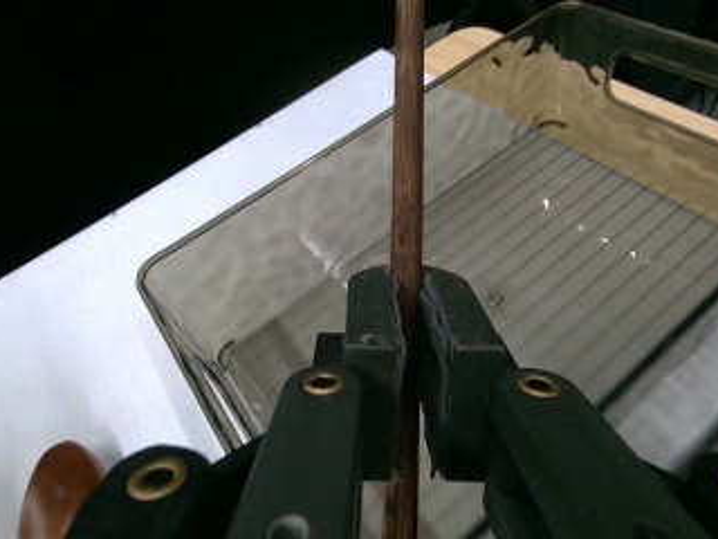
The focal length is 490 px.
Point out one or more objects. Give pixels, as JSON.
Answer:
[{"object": "brown chopstick", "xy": [407, 135]}]

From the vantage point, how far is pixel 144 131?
0.439m

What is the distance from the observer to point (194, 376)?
0.548 feet

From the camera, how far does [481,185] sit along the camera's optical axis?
0.960ft

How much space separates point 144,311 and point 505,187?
0.744 ft

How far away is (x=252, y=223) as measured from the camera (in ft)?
0.731

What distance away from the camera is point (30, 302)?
1.029 feet

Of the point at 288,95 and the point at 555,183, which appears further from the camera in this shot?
the point at 288,95

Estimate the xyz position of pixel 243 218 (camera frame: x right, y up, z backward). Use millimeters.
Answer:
(-52, 23, -218)

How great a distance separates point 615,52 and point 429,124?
104 millimetres

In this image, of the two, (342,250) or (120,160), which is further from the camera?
(120,160)

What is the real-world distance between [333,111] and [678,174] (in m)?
0.226

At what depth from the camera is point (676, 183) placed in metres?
0.261

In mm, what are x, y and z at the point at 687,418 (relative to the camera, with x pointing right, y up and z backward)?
(133, -60, -197)

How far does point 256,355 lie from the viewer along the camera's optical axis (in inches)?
10.05

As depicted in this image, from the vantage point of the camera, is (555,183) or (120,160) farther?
(120,160)

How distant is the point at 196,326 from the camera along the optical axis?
0.234 m

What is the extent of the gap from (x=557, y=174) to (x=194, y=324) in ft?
0.717
